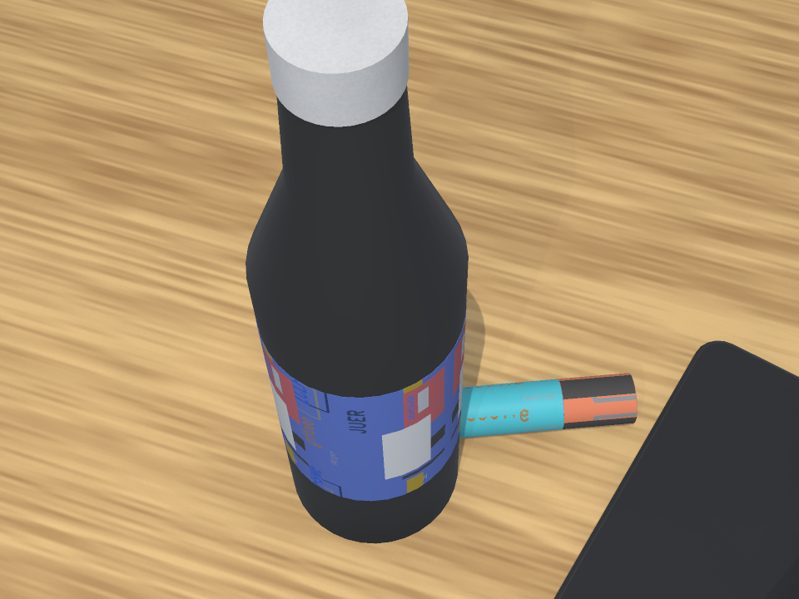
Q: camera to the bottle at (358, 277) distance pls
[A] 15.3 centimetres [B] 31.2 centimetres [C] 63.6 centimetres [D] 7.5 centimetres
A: B
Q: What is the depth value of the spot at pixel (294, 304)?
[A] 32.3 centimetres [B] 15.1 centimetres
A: A
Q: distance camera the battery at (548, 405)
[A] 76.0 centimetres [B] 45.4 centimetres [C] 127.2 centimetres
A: B
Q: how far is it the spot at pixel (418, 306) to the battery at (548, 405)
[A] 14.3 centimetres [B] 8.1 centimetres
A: A
